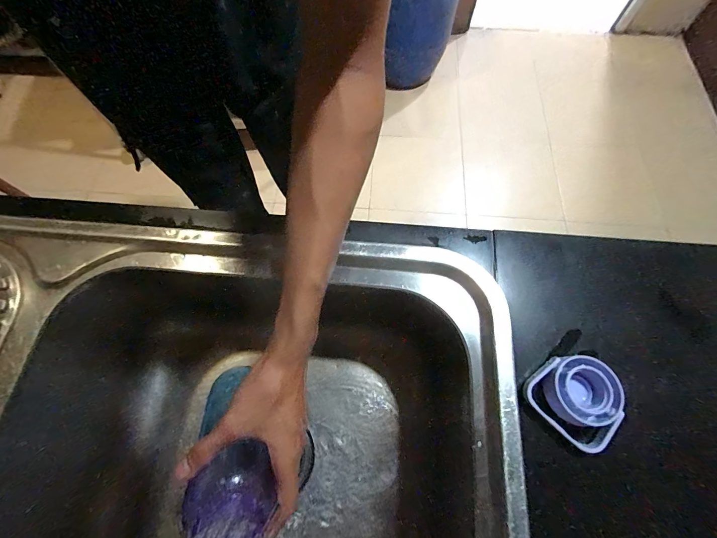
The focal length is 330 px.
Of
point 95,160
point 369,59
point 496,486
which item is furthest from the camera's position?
point 95,160

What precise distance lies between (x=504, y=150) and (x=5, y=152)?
247.8 centimetres

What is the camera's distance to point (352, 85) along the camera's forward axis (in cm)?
26.3

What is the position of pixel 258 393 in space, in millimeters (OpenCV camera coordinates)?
(-89, 111, 290)

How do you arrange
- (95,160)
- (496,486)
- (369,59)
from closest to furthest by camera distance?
(369,59), (496,486), (95,160)

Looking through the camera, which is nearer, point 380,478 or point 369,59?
point 369,59

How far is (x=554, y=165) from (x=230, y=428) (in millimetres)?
1741

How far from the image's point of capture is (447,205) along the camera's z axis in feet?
4.921

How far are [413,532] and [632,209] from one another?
65.09 inches

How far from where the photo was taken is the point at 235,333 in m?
0.526

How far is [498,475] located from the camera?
0.946 ft

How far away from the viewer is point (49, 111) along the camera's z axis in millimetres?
1617

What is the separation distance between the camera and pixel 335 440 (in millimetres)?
472

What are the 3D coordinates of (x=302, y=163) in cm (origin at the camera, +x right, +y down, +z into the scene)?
(-4.9, -9.3, 28.5)

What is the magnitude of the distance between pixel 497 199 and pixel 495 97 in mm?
633

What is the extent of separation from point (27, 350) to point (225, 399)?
210 millimetres

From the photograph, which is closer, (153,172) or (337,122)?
(337,122)

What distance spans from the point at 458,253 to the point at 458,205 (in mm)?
1192

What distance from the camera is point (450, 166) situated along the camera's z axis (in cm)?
153.4

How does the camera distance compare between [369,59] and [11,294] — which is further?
[11,294]

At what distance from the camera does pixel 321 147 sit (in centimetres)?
27.1

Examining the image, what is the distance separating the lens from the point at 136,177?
178.6 centimetres

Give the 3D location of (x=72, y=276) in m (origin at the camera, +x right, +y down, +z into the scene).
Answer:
(-0.319, 0.009, 0.364)
